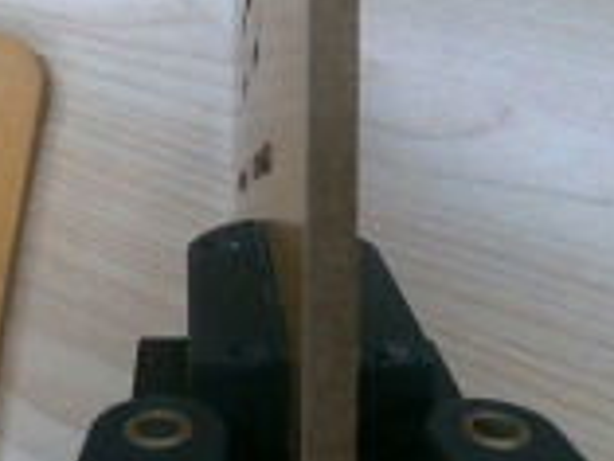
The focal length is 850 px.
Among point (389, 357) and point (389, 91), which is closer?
point (389, 357)

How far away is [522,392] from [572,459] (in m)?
0.140

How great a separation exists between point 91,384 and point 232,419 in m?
0.148

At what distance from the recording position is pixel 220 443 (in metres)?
0.072

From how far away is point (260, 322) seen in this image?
87mm

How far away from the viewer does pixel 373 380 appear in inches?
3.10

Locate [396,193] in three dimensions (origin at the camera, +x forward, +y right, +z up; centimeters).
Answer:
(21.2, 2.1, 0.9)

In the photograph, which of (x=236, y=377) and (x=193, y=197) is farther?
(x=193, y=197)

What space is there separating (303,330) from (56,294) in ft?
0.530

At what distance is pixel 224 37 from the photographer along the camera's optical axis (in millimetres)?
217

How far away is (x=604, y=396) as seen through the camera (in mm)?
206

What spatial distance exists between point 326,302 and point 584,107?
0.156 m

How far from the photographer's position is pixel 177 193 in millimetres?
217

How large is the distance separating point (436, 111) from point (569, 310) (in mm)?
57

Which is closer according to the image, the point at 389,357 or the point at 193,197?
the point at 389,357

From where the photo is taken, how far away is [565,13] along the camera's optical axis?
8.28 inches

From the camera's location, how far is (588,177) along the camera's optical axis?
0.208m

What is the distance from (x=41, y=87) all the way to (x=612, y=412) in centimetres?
16.0

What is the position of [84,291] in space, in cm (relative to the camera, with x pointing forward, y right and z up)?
(21.8, -5.9, -1.6)

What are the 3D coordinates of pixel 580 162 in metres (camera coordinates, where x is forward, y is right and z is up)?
(0.209, 0.063, 0.016)

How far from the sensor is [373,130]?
21.3 centimetres
